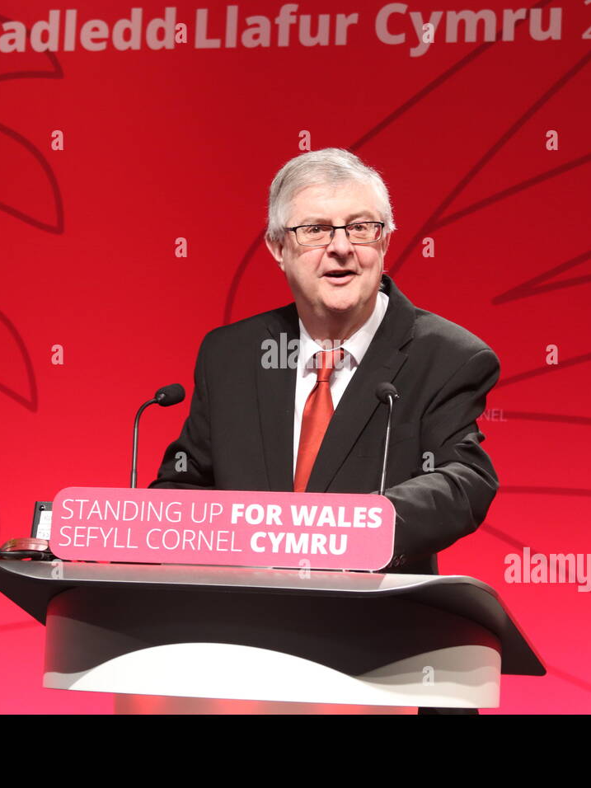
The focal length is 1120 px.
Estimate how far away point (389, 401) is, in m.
2.07
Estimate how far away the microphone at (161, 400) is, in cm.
228.9
